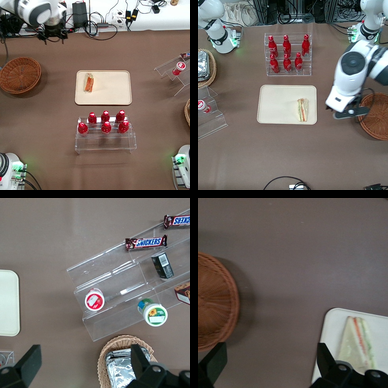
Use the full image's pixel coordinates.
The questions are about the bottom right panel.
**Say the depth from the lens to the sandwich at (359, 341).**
44.8 cm

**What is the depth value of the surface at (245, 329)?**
47.1 cm

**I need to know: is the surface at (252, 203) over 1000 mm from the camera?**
nope

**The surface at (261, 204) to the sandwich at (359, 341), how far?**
48.4 cm

